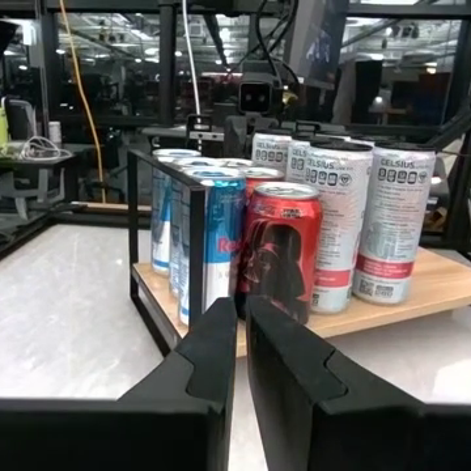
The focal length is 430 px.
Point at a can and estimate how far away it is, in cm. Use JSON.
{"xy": [404, 161], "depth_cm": 37.6}
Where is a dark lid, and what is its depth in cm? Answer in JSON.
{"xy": [346, 145], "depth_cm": 36.8}
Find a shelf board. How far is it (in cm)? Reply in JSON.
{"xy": [450, 285], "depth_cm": 47.5}
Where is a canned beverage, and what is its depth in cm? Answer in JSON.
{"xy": [224, 181], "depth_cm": 32.6}
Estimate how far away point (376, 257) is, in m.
0.413
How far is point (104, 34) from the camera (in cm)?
332.9
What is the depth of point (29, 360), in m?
0.392
